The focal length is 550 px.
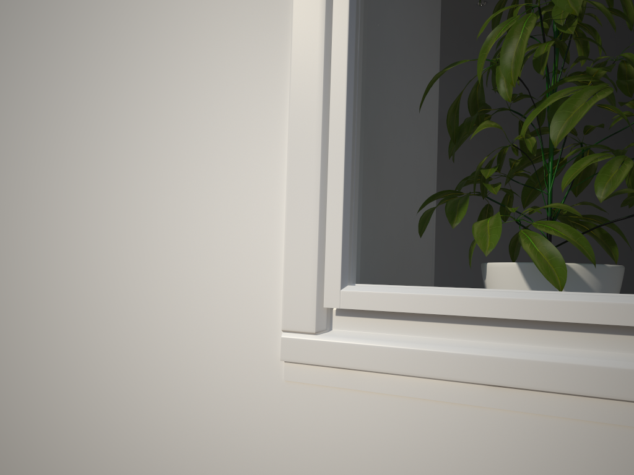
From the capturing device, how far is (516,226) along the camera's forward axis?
17.3 feet

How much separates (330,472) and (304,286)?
19cm

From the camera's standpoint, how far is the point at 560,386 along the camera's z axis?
46 centimetres

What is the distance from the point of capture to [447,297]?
50 centimetres

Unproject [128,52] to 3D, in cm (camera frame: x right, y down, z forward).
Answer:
(-25, -27, 71)

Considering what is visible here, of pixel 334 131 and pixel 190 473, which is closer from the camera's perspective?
pixel 334 131

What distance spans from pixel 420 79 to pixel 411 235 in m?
0.32

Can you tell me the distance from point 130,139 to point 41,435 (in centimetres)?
43

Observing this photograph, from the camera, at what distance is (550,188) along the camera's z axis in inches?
25.7

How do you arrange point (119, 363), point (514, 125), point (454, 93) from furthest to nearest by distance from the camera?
1. point (514, 125)
2. point (454, 93)
3. point (119, 363)

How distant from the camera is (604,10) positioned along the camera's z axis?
23.3 inches

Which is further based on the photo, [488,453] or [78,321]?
[78,321]

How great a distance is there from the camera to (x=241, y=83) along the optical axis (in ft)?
2.06

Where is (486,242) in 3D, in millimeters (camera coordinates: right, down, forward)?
(166, -16, 537)

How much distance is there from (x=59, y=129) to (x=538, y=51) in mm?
633

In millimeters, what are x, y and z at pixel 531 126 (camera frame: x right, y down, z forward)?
(2049, -1266, 5239)

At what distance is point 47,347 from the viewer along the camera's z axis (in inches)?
29.9

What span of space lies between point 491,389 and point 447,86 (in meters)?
4.57

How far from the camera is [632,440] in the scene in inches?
17.3

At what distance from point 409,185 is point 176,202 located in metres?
0.54

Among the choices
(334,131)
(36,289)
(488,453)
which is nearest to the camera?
(488,453)

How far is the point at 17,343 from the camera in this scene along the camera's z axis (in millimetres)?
790
